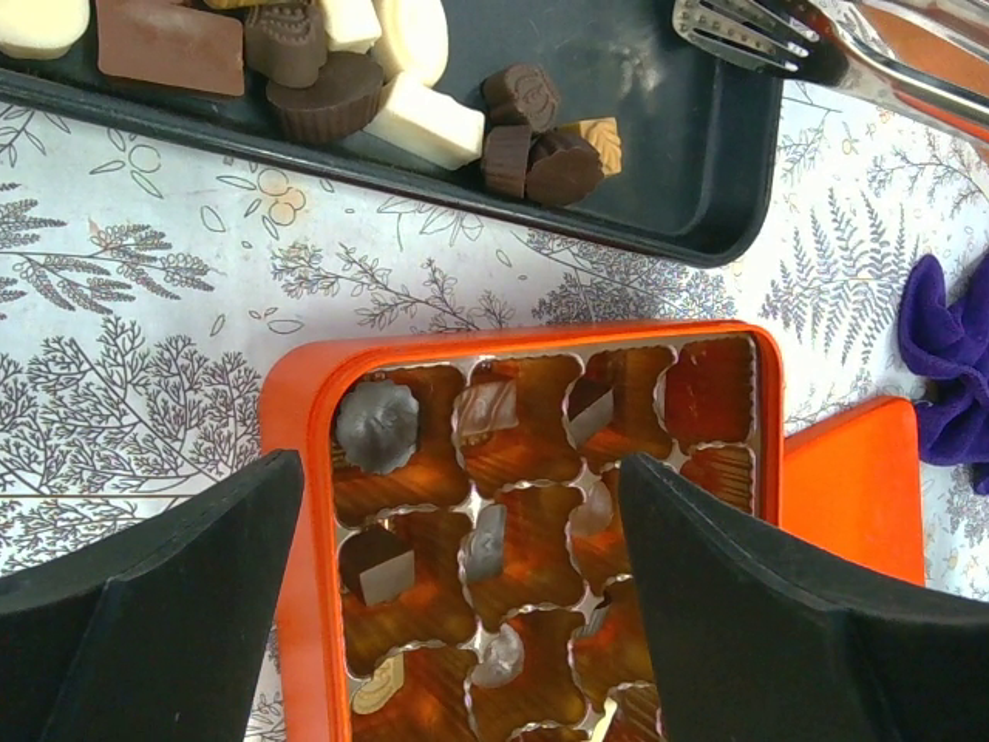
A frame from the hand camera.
Would taping a card over the left half of the image leave the black tray near [677, 209] mostly uncovered?
yes
Laying a cloth over one half of the frame, right or left, which half leaves the part of the black tray near [677, 209] uncovered?
left
